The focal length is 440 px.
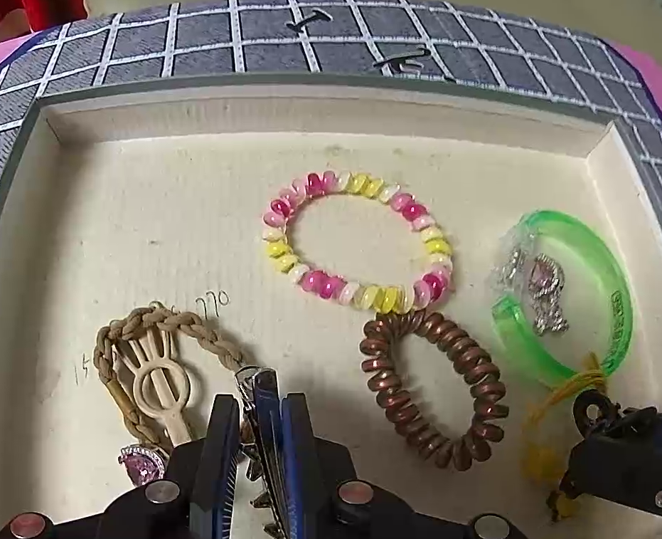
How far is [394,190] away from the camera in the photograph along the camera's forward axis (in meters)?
0.178

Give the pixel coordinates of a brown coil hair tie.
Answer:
(434, 384)

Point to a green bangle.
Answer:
(610, 286)

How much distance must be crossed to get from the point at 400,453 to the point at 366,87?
144mm

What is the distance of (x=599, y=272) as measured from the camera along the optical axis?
183 millimetres

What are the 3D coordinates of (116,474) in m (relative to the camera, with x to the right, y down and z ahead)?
(-0.070, 0.069, 0.122)

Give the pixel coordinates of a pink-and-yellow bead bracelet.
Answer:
(355, 243)

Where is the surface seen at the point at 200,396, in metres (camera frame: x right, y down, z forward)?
(-0.043, 0.042, 0.138)

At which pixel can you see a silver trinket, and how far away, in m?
[538,285], 0.164 m

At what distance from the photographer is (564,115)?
0.631ft

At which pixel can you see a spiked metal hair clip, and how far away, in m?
(261, 448), 0.118 m

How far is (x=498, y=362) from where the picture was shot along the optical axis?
15.9 centimetres

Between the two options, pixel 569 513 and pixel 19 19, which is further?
pixel 19 19

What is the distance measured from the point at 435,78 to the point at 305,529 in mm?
230

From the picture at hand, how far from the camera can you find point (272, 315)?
155 mm

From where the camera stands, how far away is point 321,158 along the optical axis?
0.191m

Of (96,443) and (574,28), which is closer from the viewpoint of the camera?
(96,443)

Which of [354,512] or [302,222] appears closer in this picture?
[354,512]

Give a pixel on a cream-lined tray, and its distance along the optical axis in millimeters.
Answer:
(185, 178), 177 millimeters

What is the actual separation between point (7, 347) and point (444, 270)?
165 millimetres

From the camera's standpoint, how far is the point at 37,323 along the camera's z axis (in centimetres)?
13.9

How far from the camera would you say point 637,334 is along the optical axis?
178 millimetres

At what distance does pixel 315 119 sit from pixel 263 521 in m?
0.163
